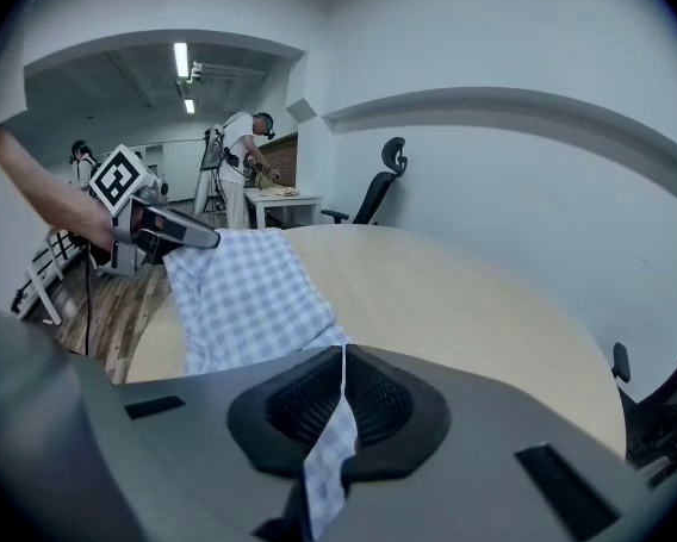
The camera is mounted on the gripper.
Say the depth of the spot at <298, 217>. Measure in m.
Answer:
The spot at <298, 217> is at a depth of 2.025 m.
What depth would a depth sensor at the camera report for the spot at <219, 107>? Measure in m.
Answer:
Relative to the camera, the spot at <219, 107> sits at a depth of 3.703 m.
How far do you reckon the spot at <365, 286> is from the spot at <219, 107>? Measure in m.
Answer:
Measured in 3D, the distance from the spot at <365, 286> to the spot at <219, 107> is 7.053 m.
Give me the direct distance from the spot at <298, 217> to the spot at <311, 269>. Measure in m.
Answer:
Between the spot at <298, 217> and the spot at <311, 269>, the distance is 1.786 m.
